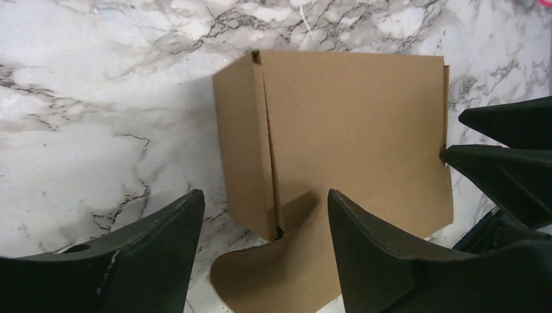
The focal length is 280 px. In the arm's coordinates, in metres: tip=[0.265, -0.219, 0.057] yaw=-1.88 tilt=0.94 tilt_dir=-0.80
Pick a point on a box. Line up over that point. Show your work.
Box: pixel (332, 117)
Going straight down, the gripper lands at: (264, 195)
Gap right in the picture ≈ 0.037 m
Gap up in the picture ≈ 0.042 m
Picture right, in the arm's axes = (cos(yaw), sin(yaw)) = (cos(-1.88), sin(-1.88)) = (-0.304, -0.953)
Picture up, in the arm's axes = (-sin(yaw), cos(yaw)) = (0.953, -0.304)
Move = gap right · picture right + gap up · picture up = 0.037 · (-0.304, -0.953) + 0.042 · (0.953, -0.304) = (0.029, -0.048) m
Goal = tip + move = (0.265, -0.219) + (0.029, -0.048) = (0.294, -0.267) m
Distance to move = √(0.029² + (-0.048)²) = 0.056 m
Lined up to begin with (within 0.02 m)? 0.056 ≥ 0.02, so no
